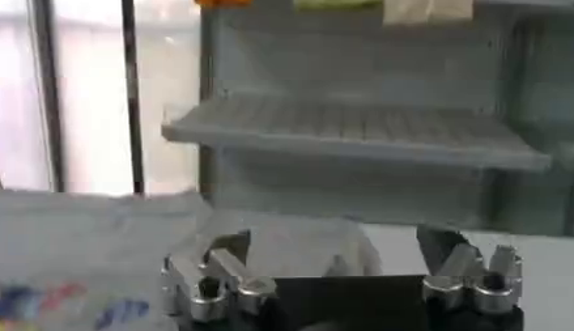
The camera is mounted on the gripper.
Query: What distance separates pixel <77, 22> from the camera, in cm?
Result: Approximately 162.8 cm.
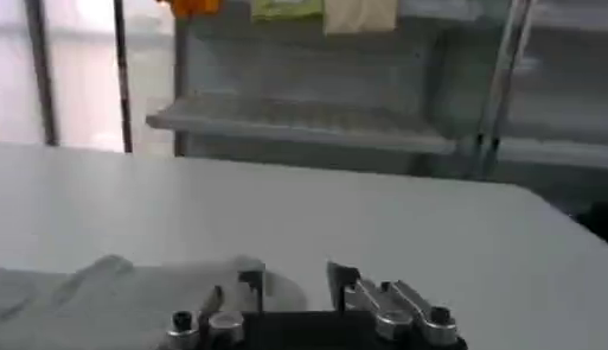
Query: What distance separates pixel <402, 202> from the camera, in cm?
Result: Approximately 52.9 cm.
